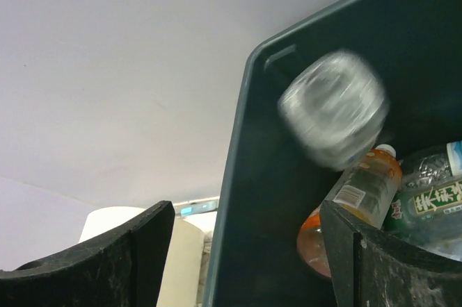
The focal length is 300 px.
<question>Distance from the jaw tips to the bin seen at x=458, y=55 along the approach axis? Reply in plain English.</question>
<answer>About 6.6 inches.</answer>
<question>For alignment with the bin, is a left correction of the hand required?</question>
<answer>No</answer>
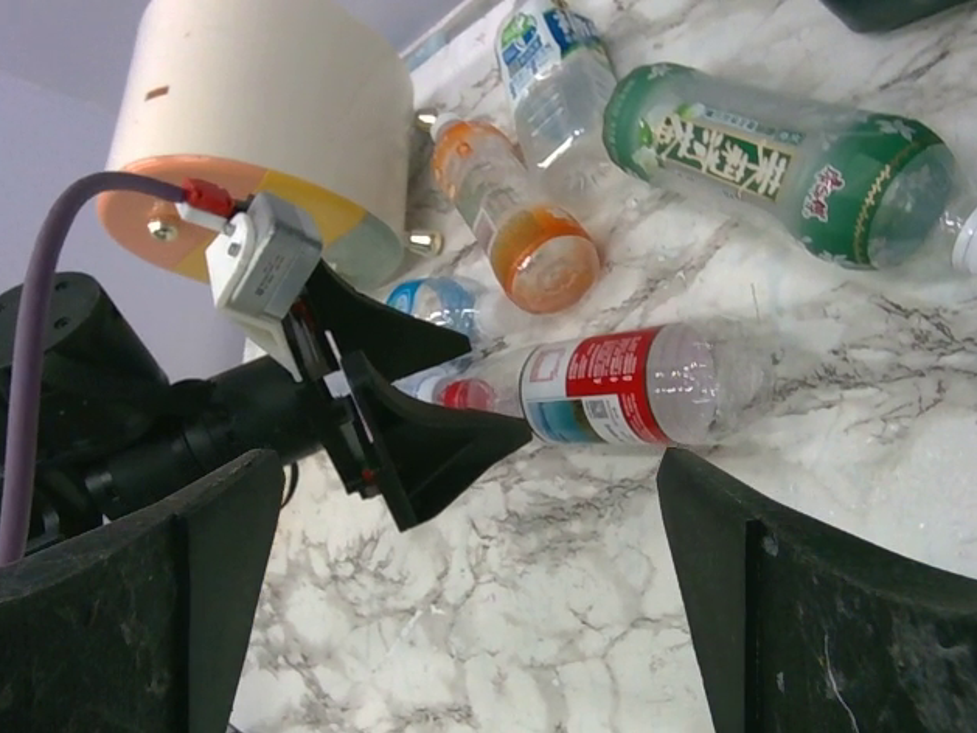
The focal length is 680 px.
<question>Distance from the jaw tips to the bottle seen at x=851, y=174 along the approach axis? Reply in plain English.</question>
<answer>About 5.9 inches.</answer>
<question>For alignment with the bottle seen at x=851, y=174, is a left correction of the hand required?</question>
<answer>No</answer>
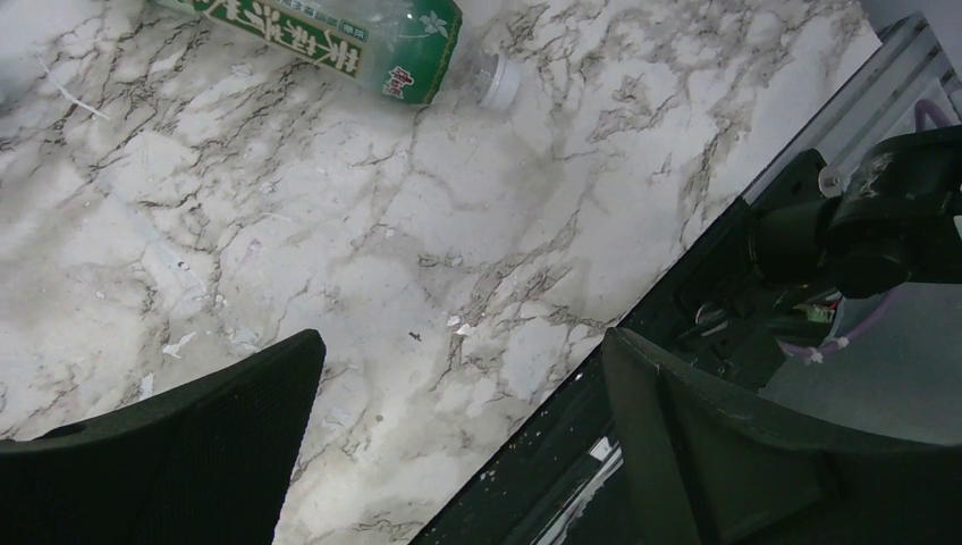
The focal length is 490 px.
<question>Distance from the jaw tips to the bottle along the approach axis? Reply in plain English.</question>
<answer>About 6.7 inches.</answer>
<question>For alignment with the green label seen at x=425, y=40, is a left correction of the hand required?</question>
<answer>Yes</answer>
